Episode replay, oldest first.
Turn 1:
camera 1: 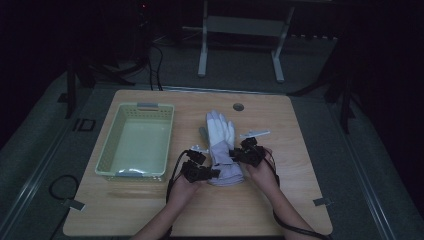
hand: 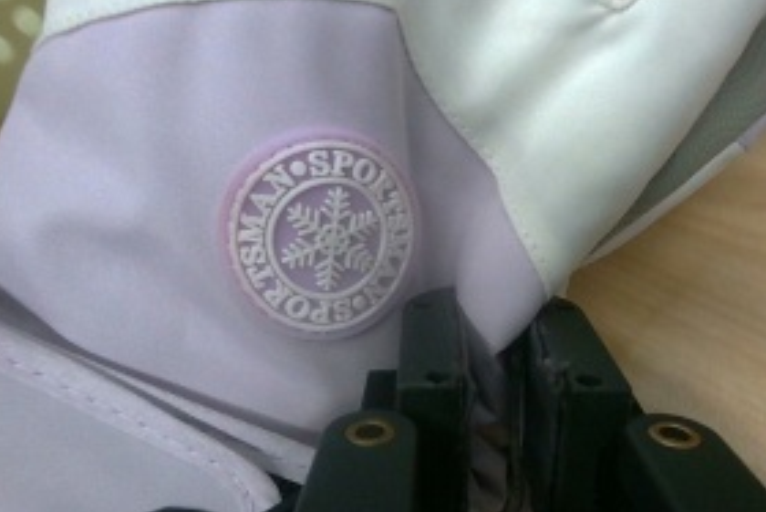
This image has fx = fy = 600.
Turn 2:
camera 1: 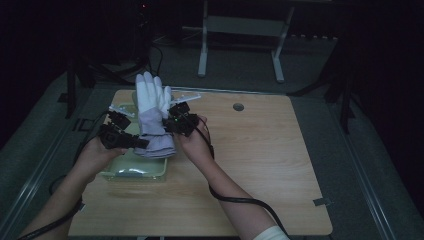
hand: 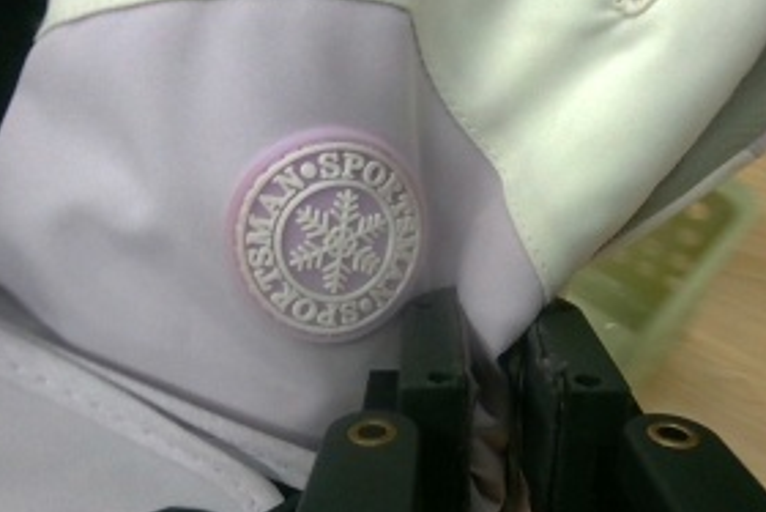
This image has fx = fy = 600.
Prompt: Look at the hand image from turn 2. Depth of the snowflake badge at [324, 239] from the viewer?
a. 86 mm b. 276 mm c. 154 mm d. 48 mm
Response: a

